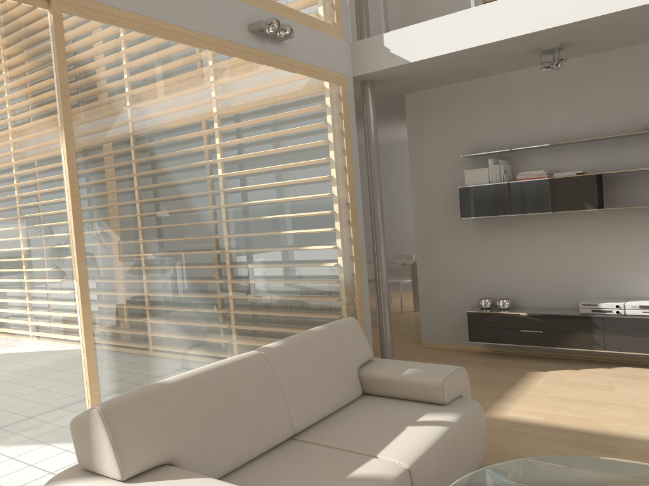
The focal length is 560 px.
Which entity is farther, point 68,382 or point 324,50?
point 324,50

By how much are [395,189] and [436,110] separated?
15.2ft

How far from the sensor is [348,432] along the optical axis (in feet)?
8.89

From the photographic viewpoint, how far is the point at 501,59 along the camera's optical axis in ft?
15.8

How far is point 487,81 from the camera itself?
5.43 meters

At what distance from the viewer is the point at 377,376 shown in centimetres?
318

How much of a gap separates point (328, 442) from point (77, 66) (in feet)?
7.38

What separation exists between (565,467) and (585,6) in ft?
10.3

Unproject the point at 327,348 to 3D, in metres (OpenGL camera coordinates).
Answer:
(0.02, -0.58, -3.10)

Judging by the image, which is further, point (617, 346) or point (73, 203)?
point (617, 346)

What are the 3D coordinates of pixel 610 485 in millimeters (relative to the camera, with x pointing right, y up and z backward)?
(1085, -921, -2130)

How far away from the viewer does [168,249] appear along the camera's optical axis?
3297mm

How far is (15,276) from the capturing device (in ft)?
8.56

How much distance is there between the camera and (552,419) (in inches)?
148

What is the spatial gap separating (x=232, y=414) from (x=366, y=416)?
79 centimetres

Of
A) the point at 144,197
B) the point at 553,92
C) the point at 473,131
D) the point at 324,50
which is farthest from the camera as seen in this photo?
the point at 473,131

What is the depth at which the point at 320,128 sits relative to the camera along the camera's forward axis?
4.59 m

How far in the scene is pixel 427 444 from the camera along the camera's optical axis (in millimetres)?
2531

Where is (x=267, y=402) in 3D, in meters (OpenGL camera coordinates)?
(-0.26, -0.74, -2.62)

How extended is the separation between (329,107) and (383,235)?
50.9 inches

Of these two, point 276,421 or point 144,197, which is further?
point 144,197

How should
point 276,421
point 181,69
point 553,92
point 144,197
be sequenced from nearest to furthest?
point 276,421
point 144,197
point 181,69
point 553,92

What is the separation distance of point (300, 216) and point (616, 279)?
112 inches
